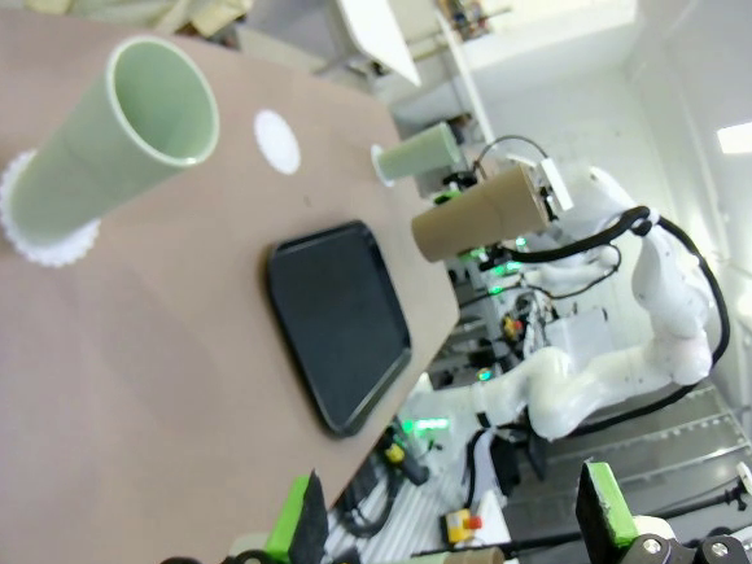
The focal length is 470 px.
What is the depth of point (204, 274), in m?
0.436
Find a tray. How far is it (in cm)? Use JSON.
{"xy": [339, 324], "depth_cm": 65.2}
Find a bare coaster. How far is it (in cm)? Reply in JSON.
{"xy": [276, 140], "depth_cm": 61.7}
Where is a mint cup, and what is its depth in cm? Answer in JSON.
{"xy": [122, 136], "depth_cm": 19.5}
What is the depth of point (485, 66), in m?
3.751
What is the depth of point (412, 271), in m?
0.993
